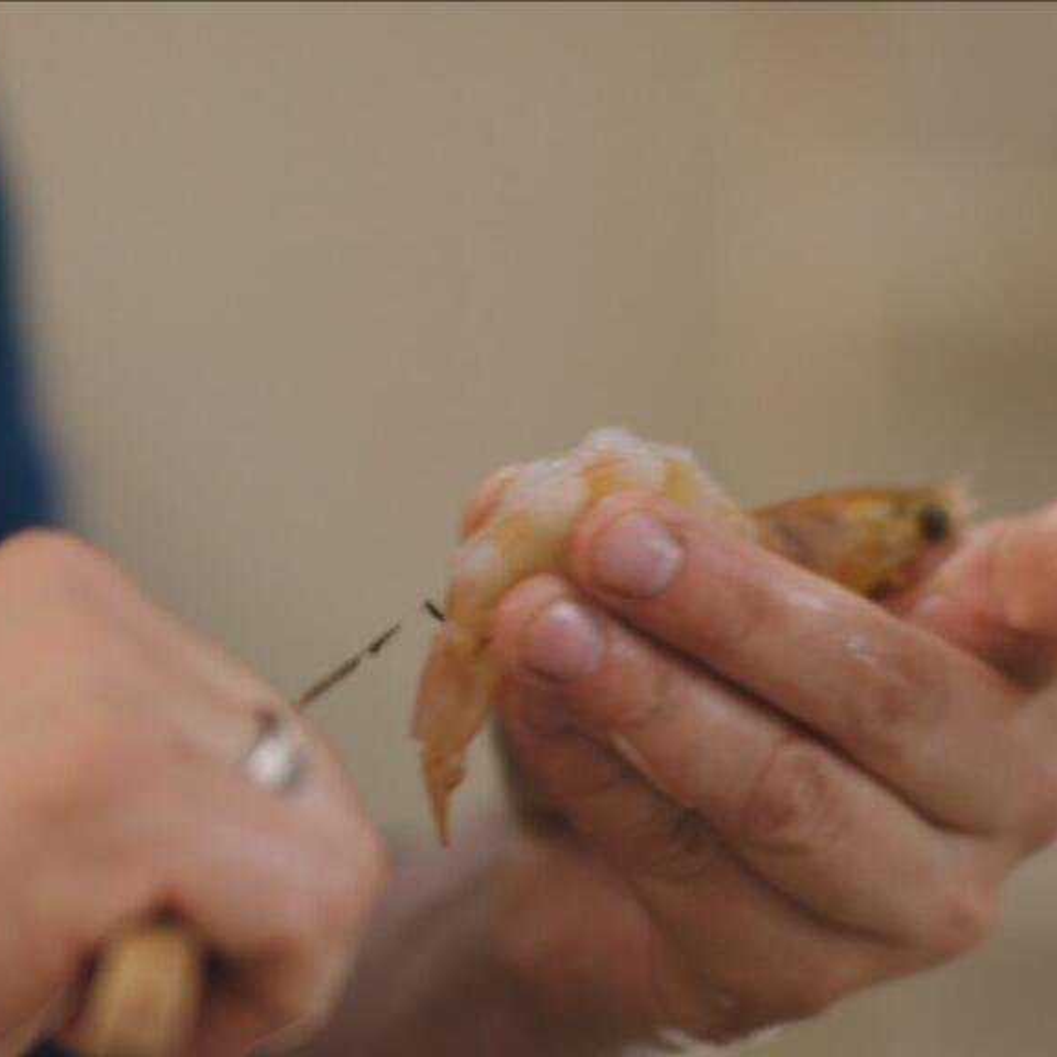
Q1. Compute the depth of the raw shrimp near (544, 534) in camera coordinates. Answer in a sentence.
A1. Judging by eye, the raw shrimp near (544, 534) is 47.7cm from the camera.

